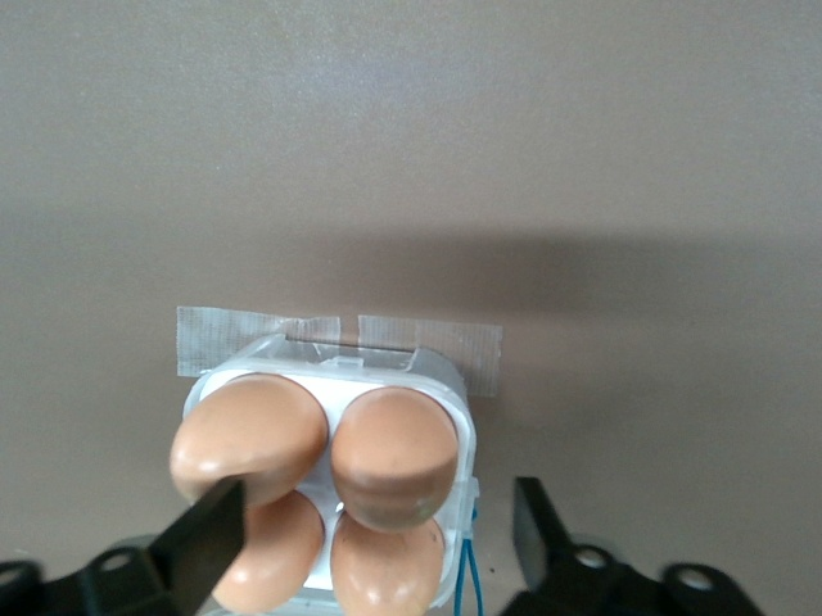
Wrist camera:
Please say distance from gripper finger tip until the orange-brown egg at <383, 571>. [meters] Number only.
0.027
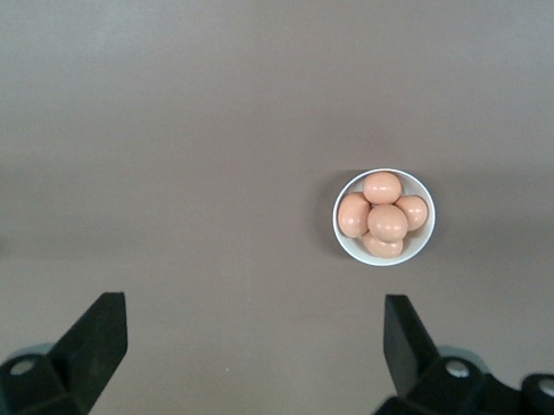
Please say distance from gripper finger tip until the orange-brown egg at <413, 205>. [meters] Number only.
0.378
